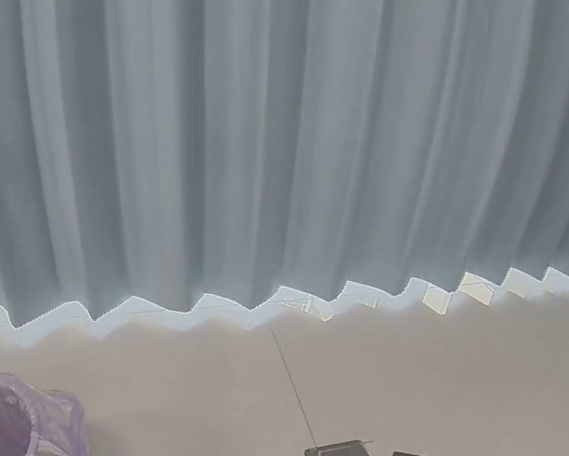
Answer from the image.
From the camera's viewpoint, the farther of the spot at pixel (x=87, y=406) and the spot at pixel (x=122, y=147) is the spot at pixel (x=122, y=147).
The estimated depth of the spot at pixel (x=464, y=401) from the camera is 72.3 cm.
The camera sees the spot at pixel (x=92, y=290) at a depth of 79.2 cm.
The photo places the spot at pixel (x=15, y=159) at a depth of 66.5 cm.
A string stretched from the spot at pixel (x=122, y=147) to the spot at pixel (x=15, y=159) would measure 23.2 cm.
